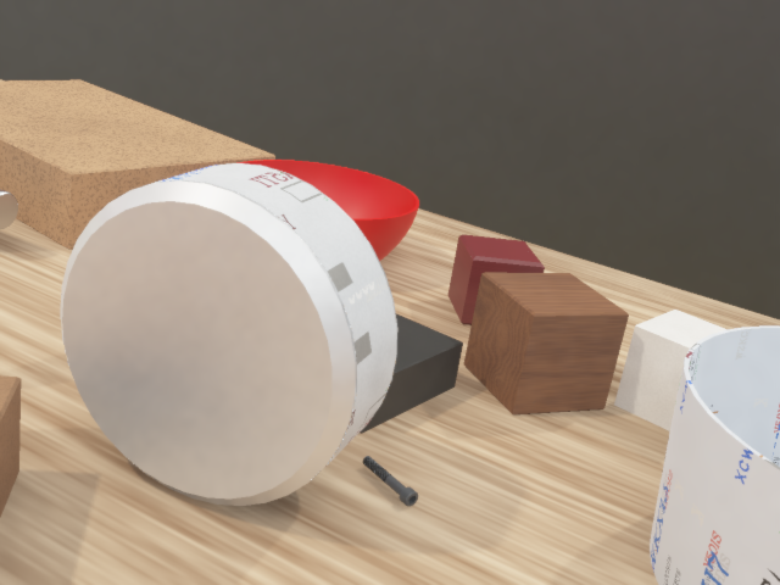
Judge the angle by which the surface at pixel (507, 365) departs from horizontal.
Around 90 deg
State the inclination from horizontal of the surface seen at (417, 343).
Around 0 deg
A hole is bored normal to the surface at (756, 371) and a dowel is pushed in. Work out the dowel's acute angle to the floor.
Around 4 deg
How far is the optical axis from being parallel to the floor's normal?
Around 69 deg
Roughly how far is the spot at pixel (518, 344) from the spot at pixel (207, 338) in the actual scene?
Around 12.5 cm
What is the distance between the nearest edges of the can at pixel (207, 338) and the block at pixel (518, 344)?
Around 7.6 cm
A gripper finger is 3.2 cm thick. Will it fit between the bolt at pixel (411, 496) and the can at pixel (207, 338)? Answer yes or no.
No
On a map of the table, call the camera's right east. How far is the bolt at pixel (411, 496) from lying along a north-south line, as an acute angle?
Around 40 deg
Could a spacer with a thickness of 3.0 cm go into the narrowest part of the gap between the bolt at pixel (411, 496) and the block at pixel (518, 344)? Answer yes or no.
Yes
